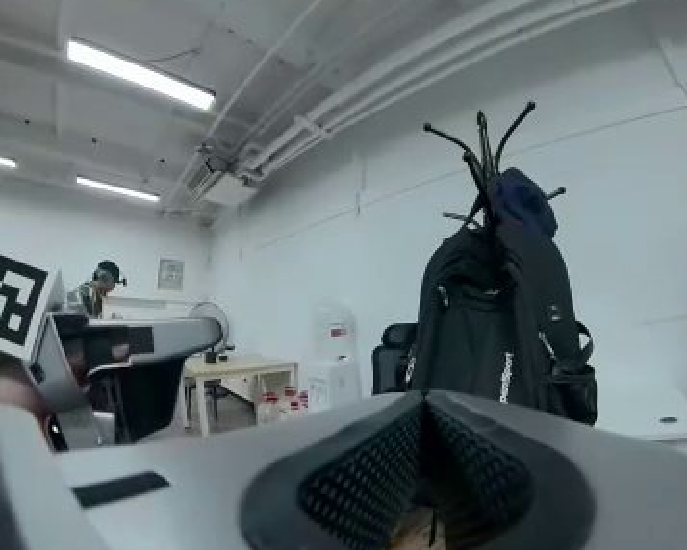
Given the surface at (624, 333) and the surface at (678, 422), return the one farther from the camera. The surface at (624, 333)
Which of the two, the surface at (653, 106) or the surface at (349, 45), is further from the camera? The surface at (349, 45)
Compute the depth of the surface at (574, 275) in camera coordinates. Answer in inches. 46.8 inches
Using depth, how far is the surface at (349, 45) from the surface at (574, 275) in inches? 93.0 inches
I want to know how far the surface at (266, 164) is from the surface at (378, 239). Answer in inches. 66.6 inches
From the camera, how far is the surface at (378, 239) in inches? 89.1 inches
